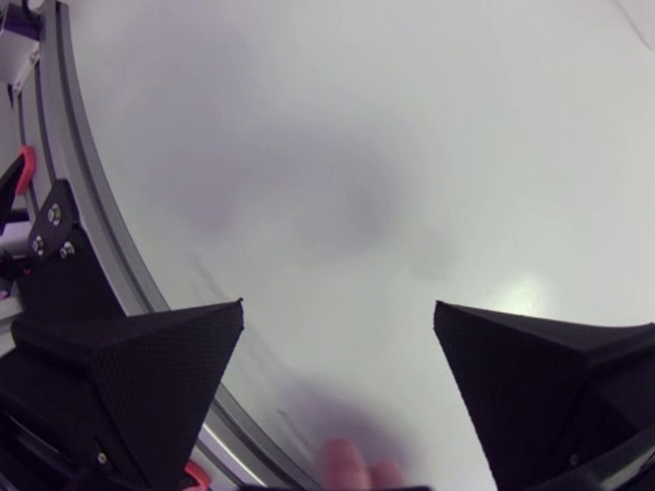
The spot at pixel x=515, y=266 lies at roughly 6 in from the camera.
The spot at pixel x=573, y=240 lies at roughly 6 in from the camera.
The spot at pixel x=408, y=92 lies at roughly 6 in from the camera.
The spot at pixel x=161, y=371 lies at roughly 2 in from the camera.
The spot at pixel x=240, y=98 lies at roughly 6 in from the camera.
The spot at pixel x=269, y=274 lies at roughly 7 in from the camera.
